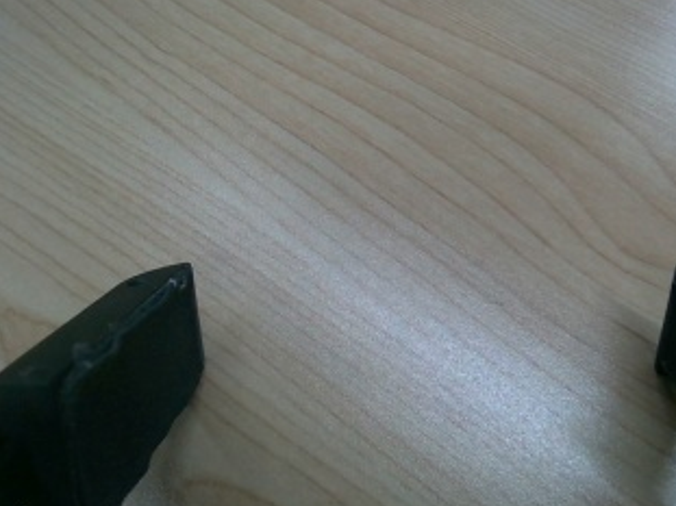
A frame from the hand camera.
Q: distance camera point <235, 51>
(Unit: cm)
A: 14.3 centimeters
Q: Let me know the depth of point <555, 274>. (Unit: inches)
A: 4.0 inches
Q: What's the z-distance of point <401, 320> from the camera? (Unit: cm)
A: 10.1 centimeters
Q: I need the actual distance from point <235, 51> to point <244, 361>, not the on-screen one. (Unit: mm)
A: 93 millimeters
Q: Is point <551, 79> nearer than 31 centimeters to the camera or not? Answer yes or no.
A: yes
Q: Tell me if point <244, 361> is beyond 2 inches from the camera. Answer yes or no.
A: yes
